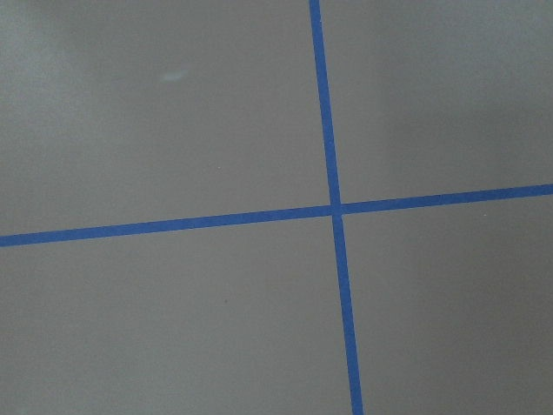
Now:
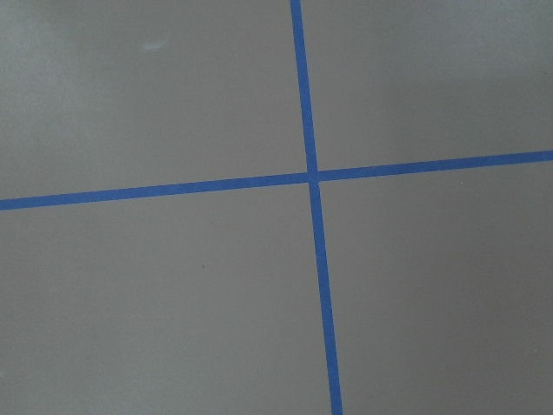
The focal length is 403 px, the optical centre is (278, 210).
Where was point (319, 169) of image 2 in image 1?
[342, 202]
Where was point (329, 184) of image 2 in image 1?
[353, 217]
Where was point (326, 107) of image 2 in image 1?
[349, 139]
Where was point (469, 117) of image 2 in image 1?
[492, 150]
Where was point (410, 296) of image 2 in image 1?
[433, 329]
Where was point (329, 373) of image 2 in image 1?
[353, 407]
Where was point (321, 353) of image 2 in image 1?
[345, 387]
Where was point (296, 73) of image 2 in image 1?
[319, 105]
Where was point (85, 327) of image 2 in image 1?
[107, 363]
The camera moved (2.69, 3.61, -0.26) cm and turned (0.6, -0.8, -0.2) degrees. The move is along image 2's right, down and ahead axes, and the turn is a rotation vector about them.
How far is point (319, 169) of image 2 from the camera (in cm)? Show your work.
Same point in image 1: (342, 202)
Lens distortion: small
Corrected for the turn = (342, 202) rotated by (-0.6, 0.8, 0.2) degrees = (348, 206)
Disparity in y = 206 - 169 = 37 px
Pixels from centre = 206 - 210 = -4 px
Depth = (focal length × move down - pixels from centre × move ahead) / disparity = (403 × 3.61 - (-4) × (-0.26)) / 37 = (1454.83 - 1.04) / 37 = 1453.79 / 37 = 39.3 cm
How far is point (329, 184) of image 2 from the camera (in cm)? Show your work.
Same point in image 1: (353, 217)
Lens distortion: small
Corrected for the turn = (353, 217) rotated by (-0.6, 0.8, 0.2) degrees = (359, 222)
Disparity in y = 222 - 184 = 38 px
Pixels from centre = 222 - 210 = 12 px
Depth = (focal length × move down - pixels from centre × move ahead) / disparity = (403 × 3.61 - 12 × (-0.26)) / 38 = (1454.83 - (-3.12)) / 38 = 1457.95 / 38 = 38.4 cm
